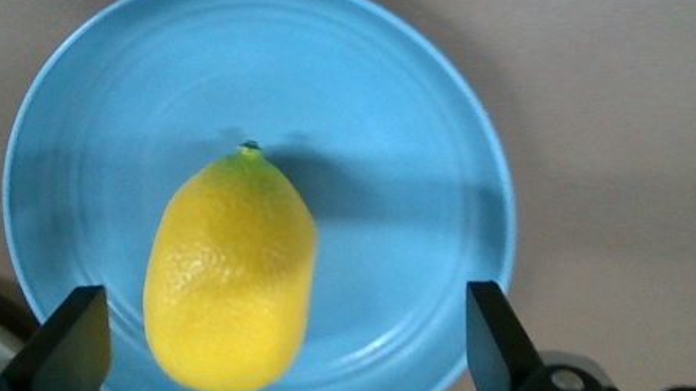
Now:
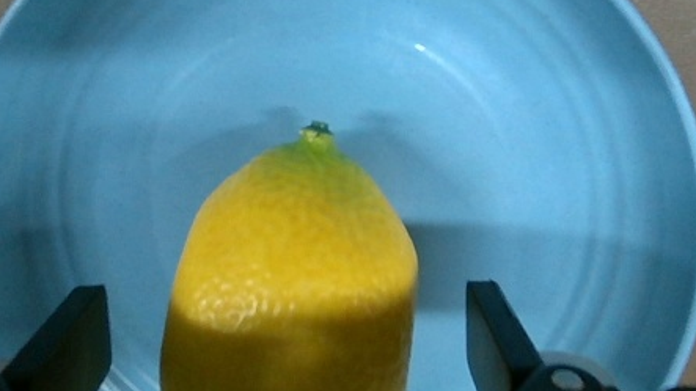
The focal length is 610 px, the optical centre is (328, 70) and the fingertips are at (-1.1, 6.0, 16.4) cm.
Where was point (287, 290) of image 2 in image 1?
[220, 248]
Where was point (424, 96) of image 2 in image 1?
[330, 120]
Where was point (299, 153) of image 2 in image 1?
[235, 162]
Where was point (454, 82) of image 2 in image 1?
[351, 110]
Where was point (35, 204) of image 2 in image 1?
[61, 194]
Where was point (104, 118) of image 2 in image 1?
[109, 135]
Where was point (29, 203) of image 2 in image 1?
[57, 193]
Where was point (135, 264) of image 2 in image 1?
[130, 234]
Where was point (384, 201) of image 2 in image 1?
[292, 194]
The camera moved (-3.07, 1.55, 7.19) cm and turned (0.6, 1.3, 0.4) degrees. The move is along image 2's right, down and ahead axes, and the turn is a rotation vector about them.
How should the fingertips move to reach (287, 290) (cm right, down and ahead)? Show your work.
Match in image 1: (220, 248)
Lens distortion: small
With the camera's turn undone = (220, 248) rotated by (-0.6, -1.3, -0.4) degrees = (207, 257)
Shift in x = 207 - 287 = -80 px
Pixels from centre = 207 - 328 = -121 px
Depth = (focal length * move right - pixels from centre * move ahead) / shift = (610 * (-3.07) - (-121) * 7.19) / (-80) = (-1872.7 - (-869.99)) / (-80) = -1002.71 / (-80) = 12.5 cm
Right of the camera = (x - centre x) * depth / focal length = (287 - 328) * 12.5 / 610 = -0.8 cm
Down from the camera = (y - centre y) * depth / focal length = (290 - 70) * 12.5 / 610 = 4.5 cm
Offset = (right, down, depth) - fingertips = (-0.8, 4.5, 12.5) - (-1.1, 6.0, 16.4) = (0.3, -1.5, -3.9) cm
Between the fingers? no
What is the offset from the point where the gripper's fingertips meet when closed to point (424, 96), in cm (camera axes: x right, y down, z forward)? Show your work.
Match in image 1: (330, 120)
Lens distortion: small
With the camera's turn undone = (330, 120) rotated by (-0.6, -1.3, -0.4) degrees = (317, 126)
Shift in x = 317 - 424 = -107 px
Pixels from centre = 317 - 328 = -11 px
Depth = (focal length * move right - pixels from centre * move ahead) / shift = (610 * (-3.07) - (-11) * 7.19) / (-107) = (-1872.7 - (-79.09)) / (-107) = -1793.61 / (-107) = 16.8 cm
Right of the camera = (x - centre x) * depth / focal length = (424 - 328) * 16.8 / 610 = 2.6 cm
Down from the camera = (y - centre y) * depth / focal length = (96 - 70) * 16.8 / 610 = 0.7 cm
Offset = (right, down, depth) - fingertips = (2.6, 0.7, 16.8) - (-1.1, 6.0, 16.4) = (3.7, -5.3, 0.4) cm
Between the fingers? no
